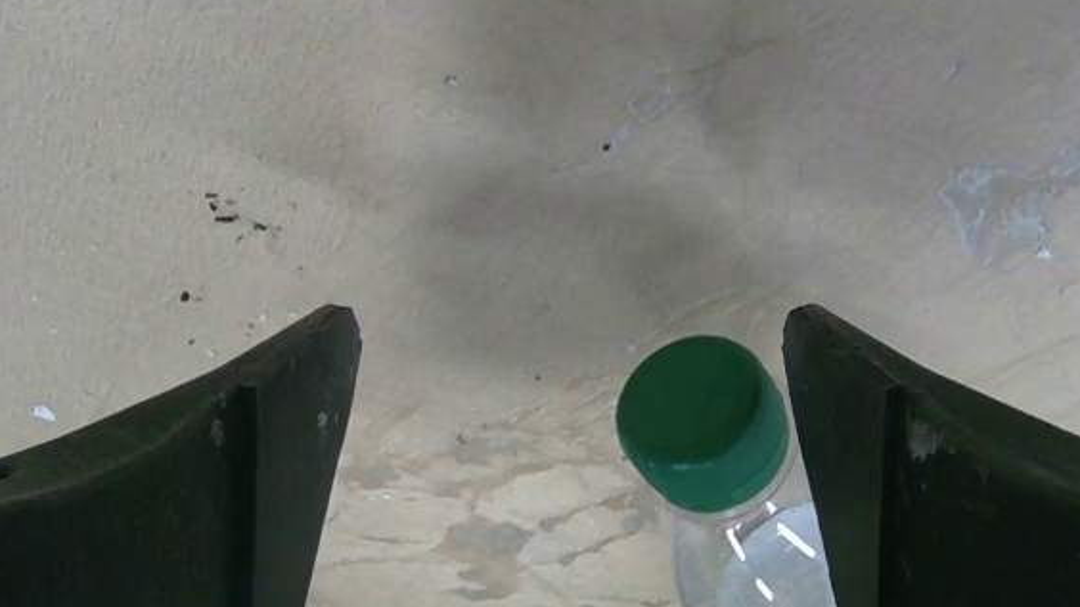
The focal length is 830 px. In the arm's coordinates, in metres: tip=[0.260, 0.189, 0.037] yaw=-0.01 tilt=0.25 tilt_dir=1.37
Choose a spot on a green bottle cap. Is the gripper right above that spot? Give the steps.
Green bottle cap: at (701, 416)
Where the gripper would land: (564, 230)
Gap right in the image ~ 0.024 m
Gap up in the image ~ -0.019 m
Image right, in the arm's axes = (cos(yaw), sin(yaw)) = (cos(-0.01), sin(-0.01)) = (1.000, -0.010)
Image up, in the arm's axes = (-sin(yaw), cos(yaw)) = (0.010, 1.000)
Move = gap right * image right + gap up * image up = 0.024 * (1.000, -0.010) + (-0.019) * (0.010, 1.000) = (0.024, -0.019) m
Goal = tip + move = (0.260, 0.189) + (0.024, -0.019) = (0.284, 0.170) m
Length of the move = sqrt(0.024**2 + (-0.019)**2) = 0.031 m
Lined up (within 0.02 m)? 0.031 >= 0.02, so no
